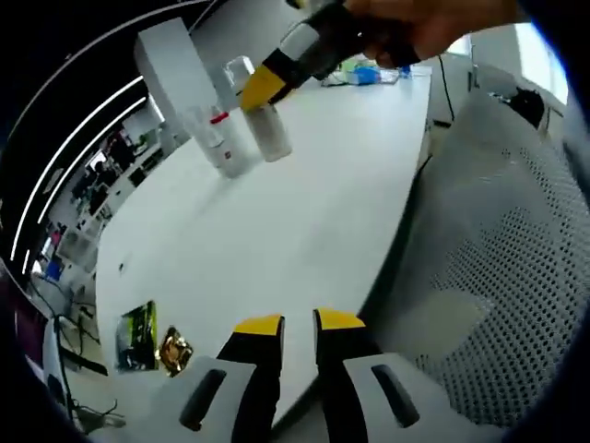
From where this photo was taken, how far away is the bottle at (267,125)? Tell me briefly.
The camera is separated from the bottle at (267,125) by 16.7 cm.
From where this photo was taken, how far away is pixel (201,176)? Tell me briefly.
The camera is separated from pixel (201,176) by 47.8 cm.
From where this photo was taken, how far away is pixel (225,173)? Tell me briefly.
The camera is separated from pixel (225,173) by 39.8 cm.
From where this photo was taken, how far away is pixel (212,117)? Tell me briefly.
The camera is separated from pixel (212,117) by 34.1 cm.
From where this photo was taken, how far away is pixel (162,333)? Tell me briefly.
The camera is separated from pixel (162,333) by 19.5 cm.
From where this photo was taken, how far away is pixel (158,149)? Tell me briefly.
The camera is separated from pixel (158,149) by 183.7 cm.
